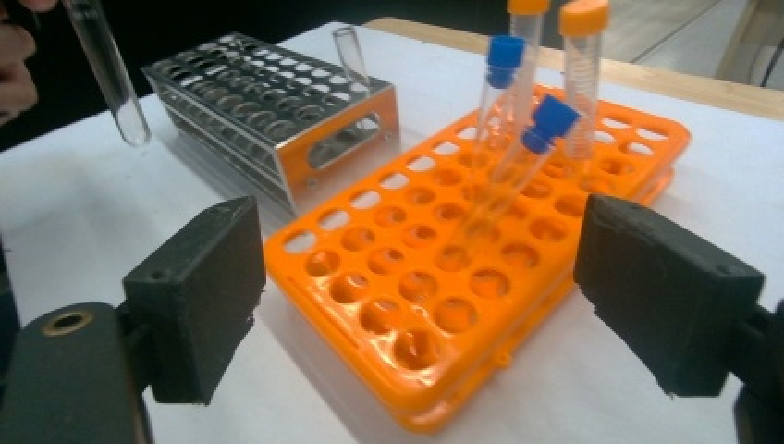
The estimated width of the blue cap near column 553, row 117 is 13 mm.
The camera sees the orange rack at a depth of 168 mm.
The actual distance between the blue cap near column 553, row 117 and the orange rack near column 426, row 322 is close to 96 mm.
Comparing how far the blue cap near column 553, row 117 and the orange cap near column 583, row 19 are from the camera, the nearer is the blue cap.
